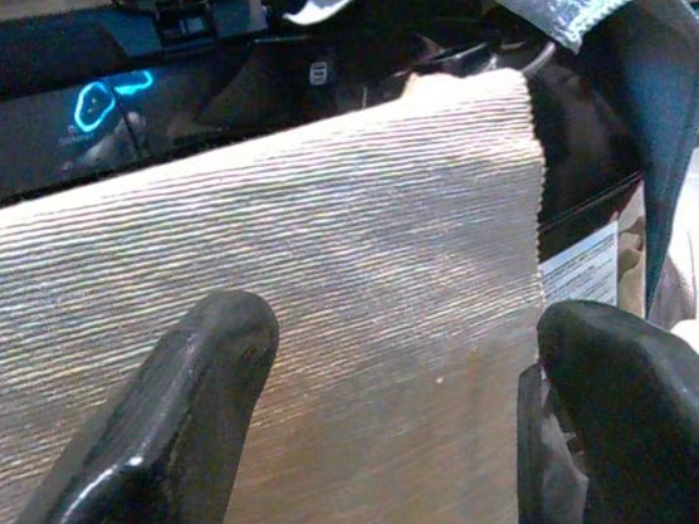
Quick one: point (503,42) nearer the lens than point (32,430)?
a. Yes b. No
b
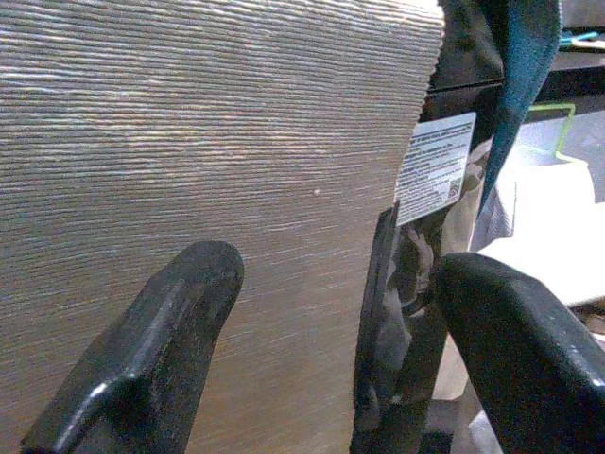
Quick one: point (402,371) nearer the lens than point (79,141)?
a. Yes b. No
b
